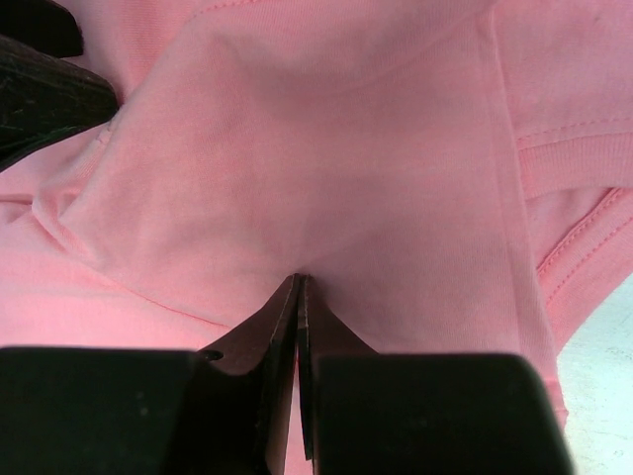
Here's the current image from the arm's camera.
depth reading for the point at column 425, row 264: 0.127 metres.
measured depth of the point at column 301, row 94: 0.113 metres.
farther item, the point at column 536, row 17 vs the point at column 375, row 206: The point at column 375, row 206.
